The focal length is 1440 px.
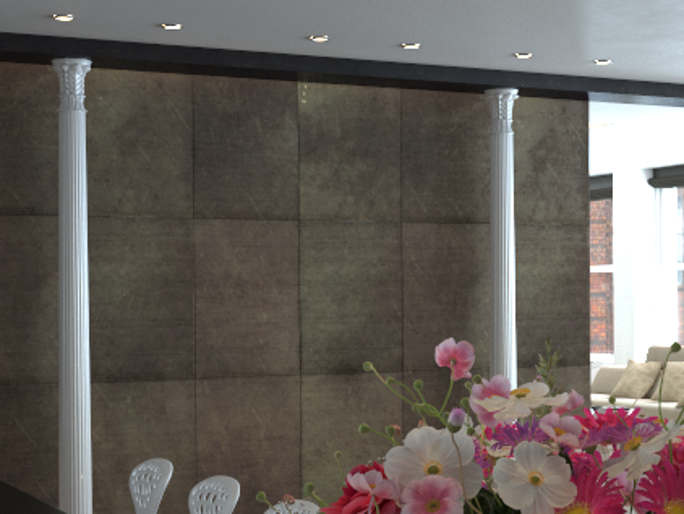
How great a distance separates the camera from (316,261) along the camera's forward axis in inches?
369

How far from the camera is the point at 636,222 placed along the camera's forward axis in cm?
1698

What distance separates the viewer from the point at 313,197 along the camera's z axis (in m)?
9.39

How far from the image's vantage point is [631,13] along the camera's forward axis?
763cm

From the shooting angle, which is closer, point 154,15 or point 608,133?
point 154,15

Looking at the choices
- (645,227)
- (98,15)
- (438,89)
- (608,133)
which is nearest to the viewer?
(98,15)

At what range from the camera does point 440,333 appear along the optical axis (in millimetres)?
9768

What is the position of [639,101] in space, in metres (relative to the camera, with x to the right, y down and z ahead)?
(2.14, -1.12, 10.33)

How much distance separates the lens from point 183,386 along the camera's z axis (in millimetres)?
8965

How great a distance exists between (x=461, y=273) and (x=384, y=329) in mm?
705

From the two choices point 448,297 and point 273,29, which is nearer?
point 273,29

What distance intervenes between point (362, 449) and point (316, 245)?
139 cm

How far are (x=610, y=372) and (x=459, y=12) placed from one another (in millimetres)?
9061

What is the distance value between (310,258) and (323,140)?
2.56 feet

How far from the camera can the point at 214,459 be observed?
9.04 m

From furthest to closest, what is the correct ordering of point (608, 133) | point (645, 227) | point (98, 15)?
1. point (645, 227)
2. point (608, 133)
3. point (98, 15)

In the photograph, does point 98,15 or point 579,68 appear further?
point 579,68

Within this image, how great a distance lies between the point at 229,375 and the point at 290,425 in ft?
1.78

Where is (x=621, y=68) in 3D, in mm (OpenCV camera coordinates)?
(1849, -1241, 9500)

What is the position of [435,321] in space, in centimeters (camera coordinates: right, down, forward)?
(64, 44, 976)

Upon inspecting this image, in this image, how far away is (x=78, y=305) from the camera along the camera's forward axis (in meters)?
8.38

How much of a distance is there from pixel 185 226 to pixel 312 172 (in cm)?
94

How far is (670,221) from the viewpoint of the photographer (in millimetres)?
16930
